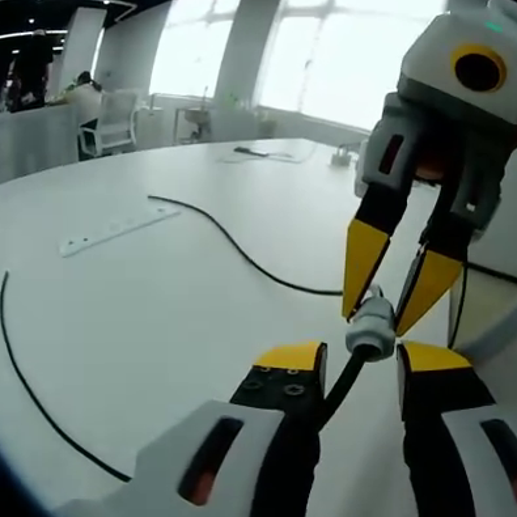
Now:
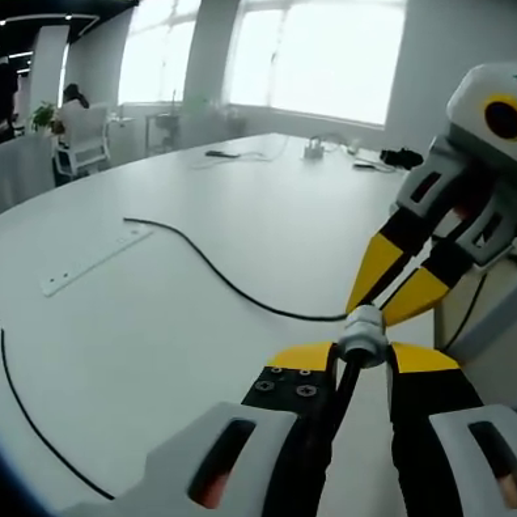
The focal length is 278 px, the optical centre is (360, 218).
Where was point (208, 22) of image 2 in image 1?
[245, 23]
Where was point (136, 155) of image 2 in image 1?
[164, 143]
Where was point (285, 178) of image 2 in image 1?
[312, 180]
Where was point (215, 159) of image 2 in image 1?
[243, 155]
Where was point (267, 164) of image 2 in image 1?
[295, 165]
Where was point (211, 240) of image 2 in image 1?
[237, 226]
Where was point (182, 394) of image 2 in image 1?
[192, 364]
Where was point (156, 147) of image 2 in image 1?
[184, 139]
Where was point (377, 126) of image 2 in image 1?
hidden
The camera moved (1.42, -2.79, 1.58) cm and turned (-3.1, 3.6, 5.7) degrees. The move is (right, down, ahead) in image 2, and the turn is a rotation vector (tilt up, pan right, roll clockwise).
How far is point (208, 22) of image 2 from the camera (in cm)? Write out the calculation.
Match in image 1: (245, 23)
Lens distortion: too large to triangulate
Estimated depth ~ 225.2 cm
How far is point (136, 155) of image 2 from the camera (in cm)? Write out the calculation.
Match in image 1: (164, 143)
Lens distortion: too large to triangulate
Estimated depth ~ 258.7 cm
